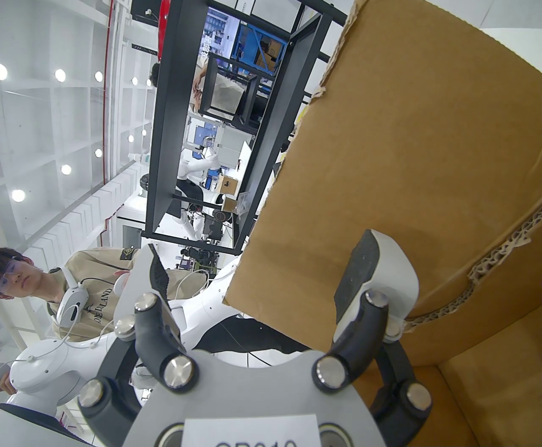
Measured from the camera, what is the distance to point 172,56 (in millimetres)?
482

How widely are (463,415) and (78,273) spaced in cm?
115.1

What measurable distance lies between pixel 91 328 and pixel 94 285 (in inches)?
6.36

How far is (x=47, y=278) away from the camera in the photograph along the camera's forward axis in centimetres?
77.5

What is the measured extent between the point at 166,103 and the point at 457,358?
2.472 feet

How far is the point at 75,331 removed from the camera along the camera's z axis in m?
0.745

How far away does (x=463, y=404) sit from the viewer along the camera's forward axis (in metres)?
0.193

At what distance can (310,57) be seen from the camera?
0.518m

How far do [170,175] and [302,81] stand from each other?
579 mm

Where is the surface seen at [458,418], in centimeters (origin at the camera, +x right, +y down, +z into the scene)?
(20.0, 19.6, 18.6)

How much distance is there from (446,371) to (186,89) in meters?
0.925

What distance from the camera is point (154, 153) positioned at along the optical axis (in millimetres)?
609

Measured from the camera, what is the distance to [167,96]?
540 millimetres

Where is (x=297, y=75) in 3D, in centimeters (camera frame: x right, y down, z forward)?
(9.5, -43.0, 56.4)

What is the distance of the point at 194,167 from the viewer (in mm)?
1488

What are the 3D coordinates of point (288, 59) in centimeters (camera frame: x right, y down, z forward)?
(9.1, -62.0, 73.0)

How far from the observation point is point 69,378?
0.398m

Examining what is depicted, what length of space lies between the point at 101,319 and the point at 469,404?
1033 mm
